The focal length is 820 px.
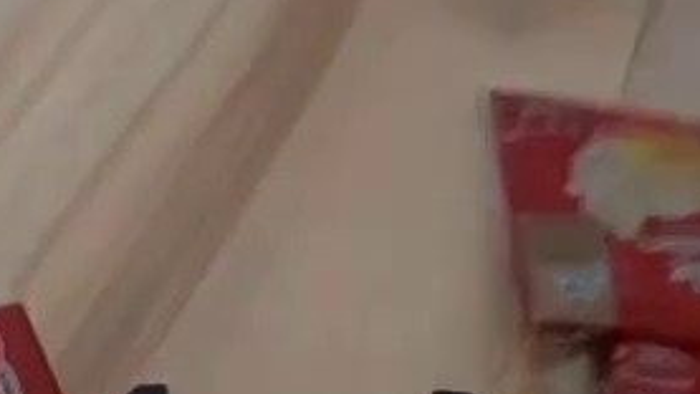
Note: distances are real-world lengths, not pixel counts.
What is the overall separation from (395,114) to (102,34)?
0.383 feet

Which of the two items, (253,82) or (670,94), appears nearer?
(253,82)

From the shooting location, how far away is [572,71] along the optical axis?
36.4 centimetres

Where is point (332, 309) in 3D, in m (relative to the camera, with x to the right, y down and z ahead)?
(-0.007, 0.037, 0.270)

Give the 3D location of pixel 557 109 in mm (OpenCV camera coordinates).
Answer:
(79, -33, 339)

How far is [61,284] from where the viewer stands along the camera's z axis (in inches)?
9.80

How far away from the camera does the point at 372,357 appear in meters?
0.264

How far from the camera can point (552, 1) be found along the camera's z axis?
1.272 feet

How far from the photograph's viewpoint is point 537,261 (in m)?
0.287

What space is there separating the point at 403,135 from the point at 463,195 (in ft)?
0.109

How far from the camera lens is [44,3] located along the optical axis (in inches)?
12.33

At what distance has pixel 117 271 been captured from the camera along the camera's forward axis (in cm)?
25.7

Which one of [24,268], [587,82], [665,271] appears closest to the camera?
[24,268]

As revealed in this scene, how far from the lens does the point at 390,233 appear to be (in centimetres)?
29.4

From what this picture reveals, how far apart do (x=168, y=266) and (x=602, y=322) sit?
142 mm

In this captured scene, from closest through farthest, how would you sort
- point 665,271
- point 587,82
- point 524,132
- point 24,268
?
point 24,268, point 665,271, point 524,132, point 587,82

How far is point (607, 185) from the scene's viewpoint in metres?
0.315

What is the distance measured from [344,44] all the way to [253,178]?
0.080 m

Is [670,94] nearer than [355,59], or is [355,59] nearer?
[355,59]

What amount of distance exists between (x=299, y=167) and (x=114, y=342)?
95mm

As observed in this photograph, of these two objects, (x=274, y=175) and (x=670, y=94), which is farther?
(x=670, y=94)

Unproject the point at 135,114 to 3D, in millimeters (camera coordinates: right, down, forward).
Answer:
(-78, -30, 294)

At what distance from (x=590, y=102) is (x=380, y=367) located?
15.7 cm
